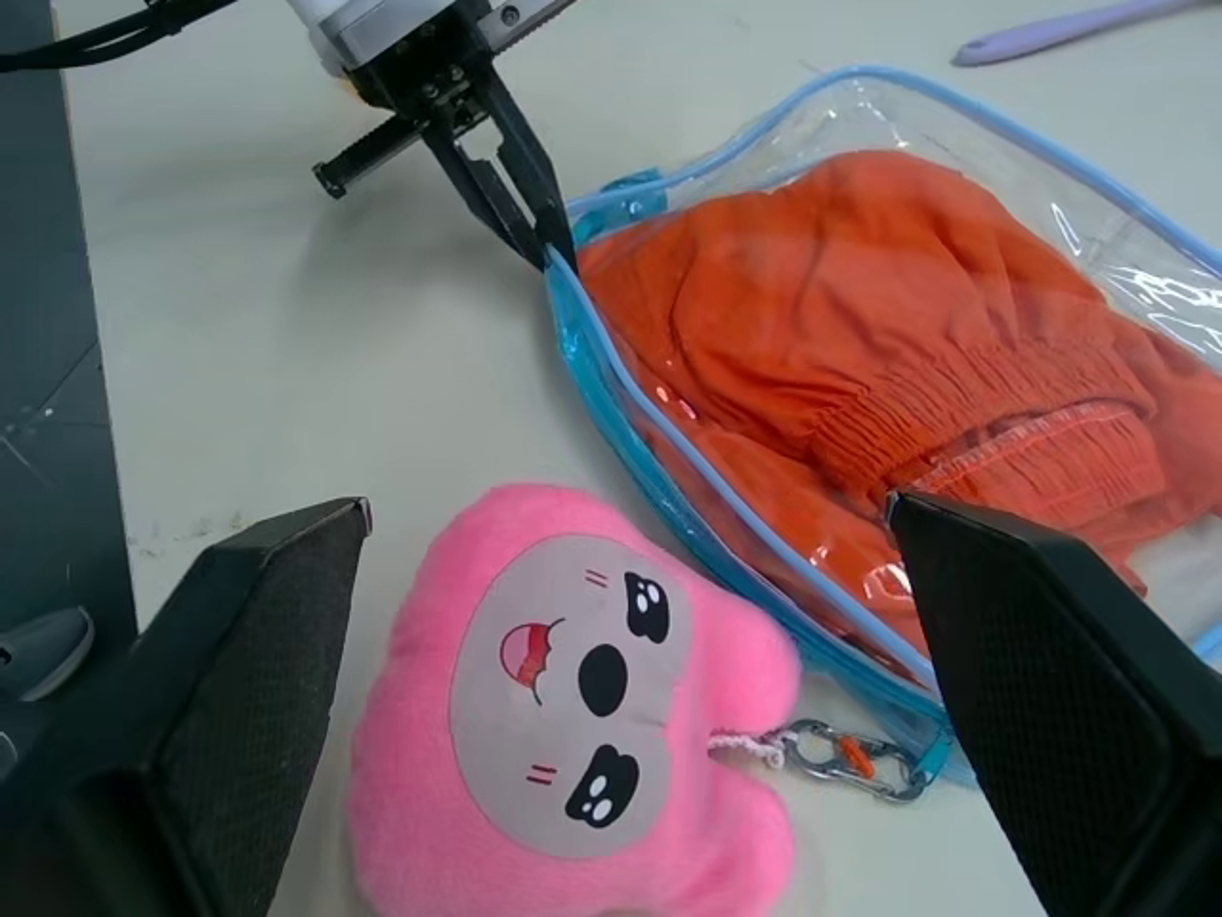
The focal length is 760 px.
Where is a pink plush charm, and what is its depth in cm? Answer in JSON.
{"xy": [573, 738], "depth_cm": 15.3}
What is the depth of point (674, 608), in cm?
17.7
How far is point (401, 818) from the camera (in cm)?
14.4
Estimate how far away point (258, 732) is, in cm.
6.9
